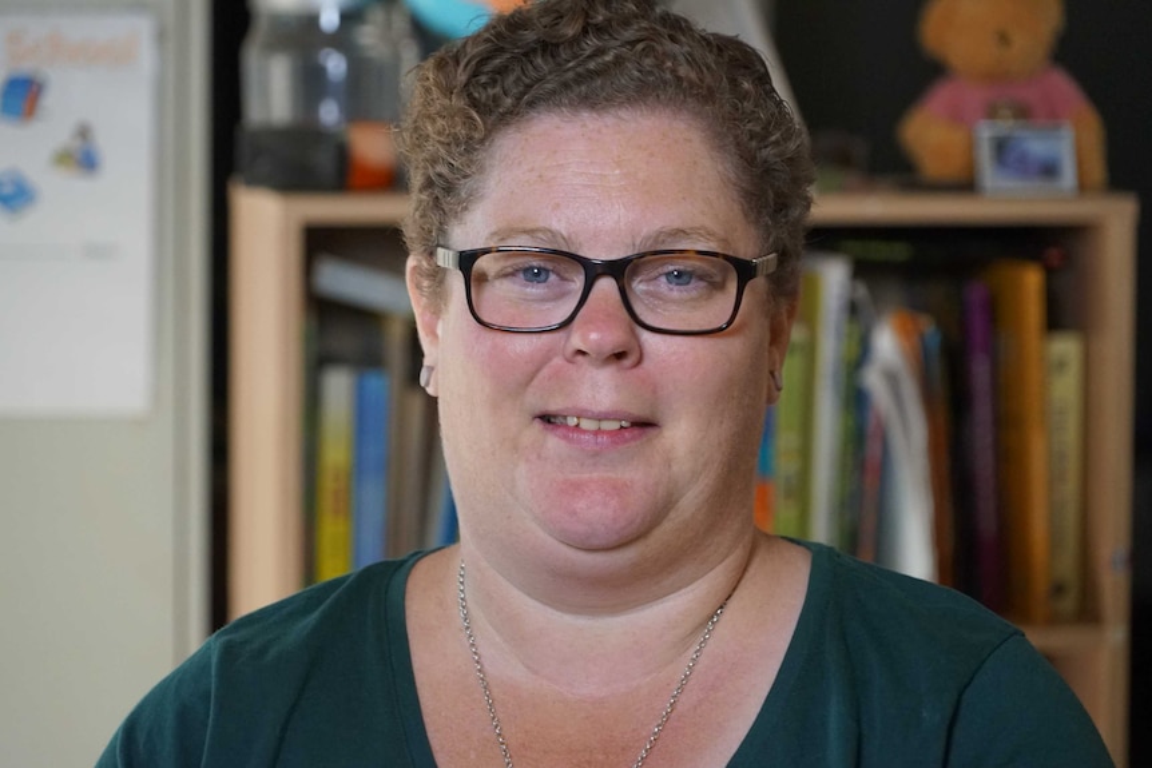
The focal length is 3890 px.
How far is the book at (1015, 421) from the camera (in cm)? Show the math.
Opposite edges: (1013, 260), (1022, 623)
Actual size ≈ 26.9 cm
Apparent size = √((1022 − 1013)² + (623 − 260)²) = 363 px
Distance = focal length × actual size / apparent size = 3890 × 26.9 / 363 = 288.3 cm
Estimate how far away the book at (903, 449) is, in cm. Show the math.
Opposite edges: (884, 317), (910, 575)
Actual size ≈ 19.1 cm
Apparent size = √((910 − 884)² + (575 − 317)²) = 259 px
Distance = focal length × actual size / apparent size = 3890 × 19.1 / 259 = 286.9 cm
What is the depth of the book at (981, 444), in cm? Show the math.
Opposite edges: (975, 280), (987, 607)
Actual size ≈ 24.4 cm
Apparent size = √((987 − 975)² + (607 − 280)²) = 327 px
Distance = focal length × actual size / apparent size = 3890 × 24.4 / 327 = 290.3 cm
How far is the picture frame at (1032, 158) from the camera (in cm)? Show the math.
Opposite edges: (974, 158), (1076, 158)
Actual size ≈ 7.5 cm
Apparent size = 1076 − 974 = 102 px
Distance = focal length × actual size / apparent size = 3890 × 7.5 / 102 = 286.0 cm
